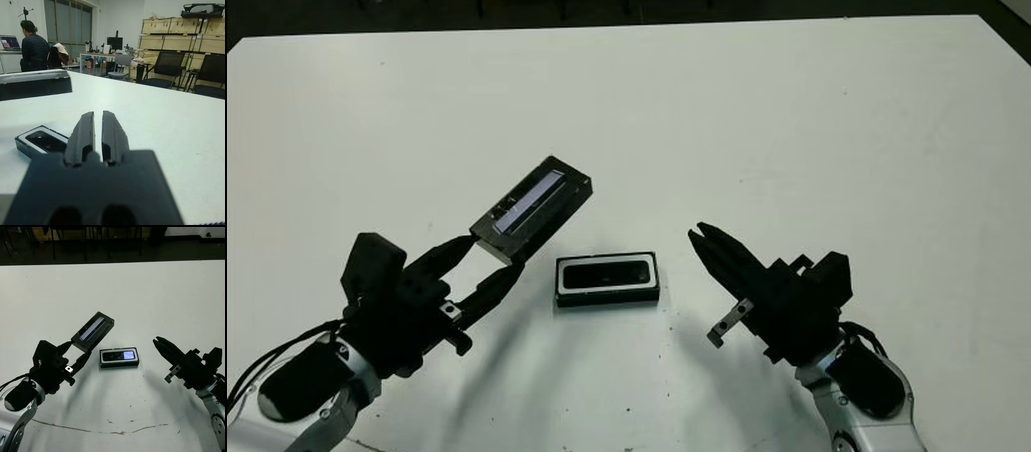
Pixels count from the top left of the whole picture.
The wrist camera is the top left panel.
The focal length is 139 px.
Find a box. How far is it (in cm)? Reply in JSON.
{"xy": [25, 143], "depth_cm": 19.6}
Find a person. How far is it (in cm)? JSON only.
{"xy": [34, 47], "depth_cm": 211.9}
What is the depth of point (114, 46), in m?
3.681
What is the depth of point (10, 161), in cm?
19.5
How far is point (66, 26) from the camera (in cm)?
443.2
